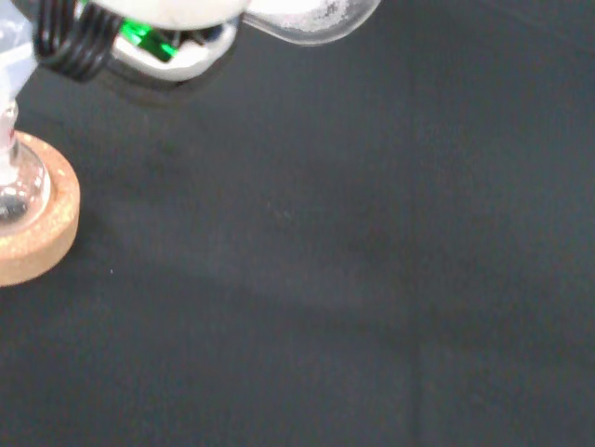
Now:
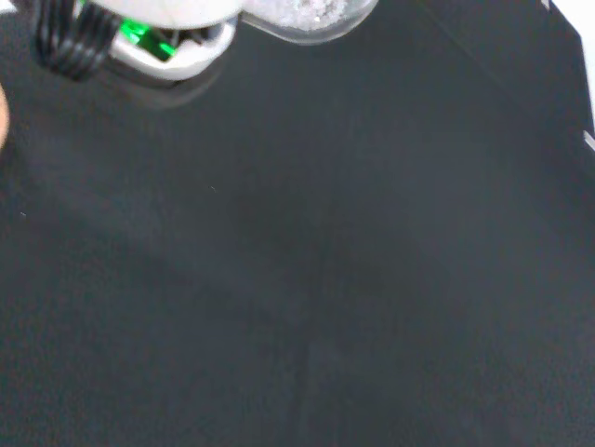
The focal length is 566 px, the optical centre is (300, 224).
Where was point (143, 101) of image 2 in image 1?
[205, 152]
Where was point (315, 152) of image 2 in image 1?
[385, 158]
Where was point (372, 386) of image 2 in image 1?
[505, 382]
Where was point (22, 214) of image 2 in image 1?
[112, 272]
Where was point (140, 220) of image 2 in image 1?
[221, 257]
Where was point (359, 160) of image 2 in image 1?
[436, 155]
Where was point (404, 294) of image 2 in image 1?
[522, 280]
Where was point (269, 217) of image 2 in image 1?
[349, 230]
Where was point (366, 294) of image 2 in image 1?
[476, 287]
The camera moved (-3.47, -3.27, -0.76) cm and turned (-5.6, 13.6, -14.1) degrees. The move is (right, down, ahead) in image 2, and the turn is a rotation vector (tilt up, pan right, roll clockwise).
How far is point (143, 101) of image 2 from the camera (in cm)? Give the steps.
Match in image 1: (205, 152)
Lens distortion: small
Corrected for the turn = (205, 152) rotated by (5.6, -13.6, 14.1) degrees = (86, 48)
Disparity in x = 86 - 143 = -57 px
Pixels from centre = 86 - 300 = -214 px
Depth = (focal length × move right - pixels from centre × move ahead) / disparity = (566 × (-3.47) - (-214) × (-0.76)) / (-57) = (-1964.02 - 162.64) / (-57) = -2126.66 / (-57) = 37.3 cm
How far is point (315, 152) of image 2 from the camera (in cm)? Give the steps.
Match in image 1: (385, 158)
Lens distortion: small
Corrected for the turn = (385, 158) rotated by (5.6, -13.6, 14.1) degrees = (272, 109)
Disparity in x = 272 - 315 = -43 px
Pixels from centre = 272 - 300 = -28 px
Depth = (focal length × move right - pixels from centre × move ahead) / disparity = (566 × (-3.47) - (-28) × (-0.76)) / (-43) = (-1964.02 - 21.28) / (-43) = -1985.3 / (-43) = 46.2 cm
